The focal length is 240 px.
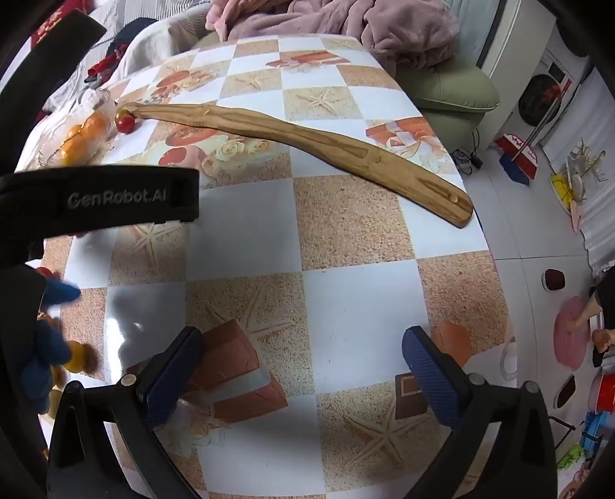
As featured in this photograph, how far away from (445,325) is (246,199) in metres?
0.152

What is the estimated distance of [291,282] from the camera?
0.134 meters

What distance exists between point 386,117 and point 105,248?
0.270m

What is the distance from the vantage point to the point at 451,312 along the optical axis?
0.123 m

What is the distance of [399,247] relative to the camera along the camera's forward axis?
13.8 centimetres

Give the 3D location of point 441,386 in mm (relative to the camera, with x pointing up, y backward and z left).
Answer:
(-47, -69, -53)

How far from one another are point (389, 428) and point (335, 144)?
0.627 ft

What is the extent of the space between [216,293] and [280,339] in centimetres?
4.5

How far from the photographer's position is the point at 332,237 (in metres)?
0.143

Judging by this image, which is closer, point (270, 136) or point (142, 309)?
point (142, 309)

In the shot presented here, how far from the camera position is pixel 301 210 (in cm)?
14.9

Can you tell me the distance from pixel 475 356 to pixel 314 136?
192 millimetres

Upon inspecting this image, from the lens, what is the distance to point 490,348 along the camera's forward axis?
0.111 m

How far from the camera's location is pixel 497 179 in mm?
973

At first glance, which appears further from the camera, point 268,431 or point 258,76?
point 258,76

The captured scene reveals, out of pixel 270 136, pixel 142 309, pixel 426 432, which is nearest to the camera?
pixel 426 432

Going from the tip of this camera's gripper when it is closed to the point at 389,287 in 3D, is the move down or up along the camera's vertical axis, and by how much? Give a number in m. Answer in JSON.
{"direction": "up", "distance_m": 0.022}

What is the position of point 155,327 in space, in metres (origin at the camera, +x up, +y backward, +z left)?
(-0.041, -0.123, 0.092)

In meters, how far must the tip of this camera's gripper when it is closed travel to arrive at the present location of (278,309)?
0.018

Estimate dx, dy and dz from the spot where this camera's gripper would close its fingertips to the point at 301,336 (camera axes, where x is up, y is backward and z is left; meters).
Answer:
(-0.004, 0.006, 0.001)

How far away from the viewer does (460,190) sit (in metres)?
0.140

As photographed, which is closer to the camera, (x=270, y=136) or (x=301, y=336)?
(x=301, y=336)

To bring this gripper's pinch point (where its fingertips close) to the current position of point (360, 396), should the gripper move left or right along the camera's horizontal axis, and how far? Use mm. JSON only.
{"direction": "right", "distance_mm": 31}

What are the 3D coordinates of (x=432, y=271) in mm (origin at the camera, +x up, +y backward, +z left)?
(-6, -132, -82)

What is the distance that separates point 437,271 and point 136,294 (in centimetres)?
19.7

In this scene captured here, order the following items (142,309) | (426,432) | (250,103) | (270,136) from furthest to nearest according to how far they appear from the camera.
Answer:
(250,103) → (270,136) → (142,309) → (426,432)

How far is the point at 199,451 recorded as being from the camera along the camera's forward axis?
0.321ft
